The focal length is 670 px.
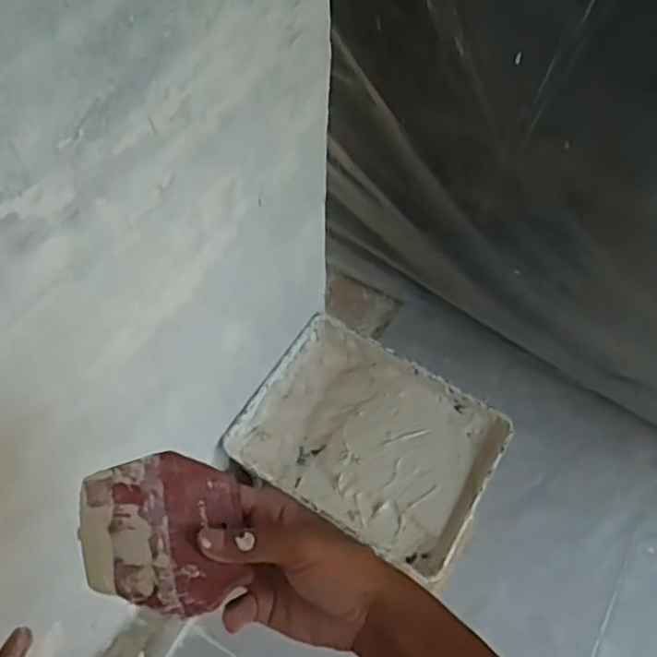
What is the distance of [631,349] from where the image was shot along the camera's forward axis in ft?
3.719

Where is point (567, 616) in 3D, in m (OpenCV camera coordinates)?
(0.460, 0.554, 1.287)

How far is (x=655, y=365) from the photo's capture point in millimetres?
1134

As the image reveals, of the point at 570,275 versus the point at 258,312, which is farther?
the point at 570,275

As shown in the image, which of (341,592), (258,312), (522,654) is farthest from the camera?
(522,654)

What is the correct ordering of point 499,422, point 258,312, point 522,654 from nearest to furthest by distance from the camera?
point 258,312 → point 499,422 → point 522,654

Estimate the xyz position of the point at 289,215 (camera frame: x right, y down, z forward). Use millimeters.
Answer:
(-46, -133, 789)

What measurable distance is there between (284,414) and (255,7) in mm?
651

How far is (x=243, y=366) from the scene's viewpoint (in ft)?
2.947

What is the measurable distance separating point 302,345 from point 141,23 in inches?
25.84

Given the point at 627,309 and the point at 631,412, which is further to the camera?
the point at 631,412

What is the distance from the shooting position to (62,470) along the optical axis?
600mm

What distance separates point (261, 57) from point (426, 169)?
1.635ft

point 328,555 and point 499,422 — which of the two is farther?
point 499,422

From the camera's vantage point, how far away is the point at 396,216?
121.9 cm

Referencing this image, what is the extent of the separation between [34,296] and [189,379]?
11.71 inches

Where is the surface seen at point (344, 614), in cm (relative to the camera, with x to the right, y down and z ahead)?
(0.9, 16.7, 39.2)

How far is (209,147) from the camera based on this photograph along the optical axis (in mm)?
570

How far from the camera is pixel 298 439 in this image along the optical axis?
1.031 metres

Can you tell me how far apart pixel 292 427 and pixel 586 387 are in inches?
26.49

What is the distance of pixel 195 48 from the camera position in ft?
1.633

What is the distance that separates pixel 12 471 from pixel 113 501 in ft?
0.717

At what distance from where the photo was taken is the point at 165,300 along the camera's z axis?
634 millimetres
